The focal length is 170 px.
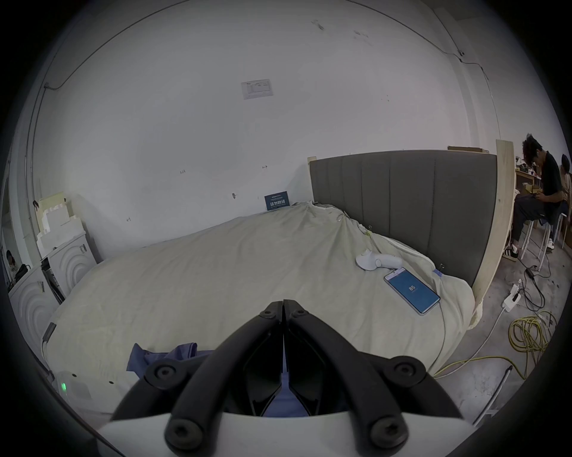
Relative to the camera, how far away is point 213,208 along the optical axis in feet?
3.885

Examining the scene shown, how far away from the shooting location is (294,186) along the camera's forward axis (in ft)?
4.182

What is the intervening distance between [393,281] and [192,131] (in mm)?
1404

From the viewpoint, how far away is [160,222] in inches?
43.48

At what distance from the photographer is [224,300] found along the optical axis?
42.6 centimetres

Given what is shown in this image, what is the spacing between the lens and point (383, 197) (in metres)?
0.494

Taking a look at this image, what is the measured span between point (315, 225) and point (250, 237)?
1.024ft

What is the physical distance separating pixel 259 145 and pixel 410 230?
109.4 cm

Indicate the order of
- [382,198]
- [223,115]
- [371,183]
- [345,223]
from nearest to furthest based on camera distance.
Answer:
[382,198] → [371,183] → [345,223] → [223,115]

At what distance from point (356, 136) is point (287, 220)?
1.030m

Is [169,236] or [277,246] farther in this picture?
[169,236]

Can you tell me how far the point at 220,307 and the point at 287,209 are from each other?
0.820 m

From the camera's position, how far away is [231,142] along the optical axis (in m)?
1.071

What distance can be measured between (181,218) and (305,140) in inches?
44.34

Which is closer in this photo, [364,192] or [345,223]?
[364,192]

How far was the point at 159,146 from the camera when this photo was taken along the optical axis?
0.934 m

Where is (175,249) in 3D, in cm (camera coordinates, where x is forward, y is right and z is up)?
(84.4, -63.7, -12.0)

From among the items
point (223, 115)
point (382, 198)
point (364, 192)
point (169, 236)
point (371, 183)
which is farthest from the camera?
point (169, 236)

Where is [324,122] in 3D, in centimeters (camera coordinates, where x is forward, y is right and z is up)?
(115.9, 30.7, 85.5)

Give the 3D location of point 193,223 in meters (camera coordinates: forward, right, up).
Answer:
(1.179, -0.711, 0.040)

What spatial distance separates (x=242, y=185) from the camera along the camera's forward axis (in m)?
1.186

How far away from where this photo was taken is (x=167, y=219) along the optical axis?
1.115 m

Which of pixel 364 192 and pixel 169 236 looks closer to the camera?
pixel 364 192
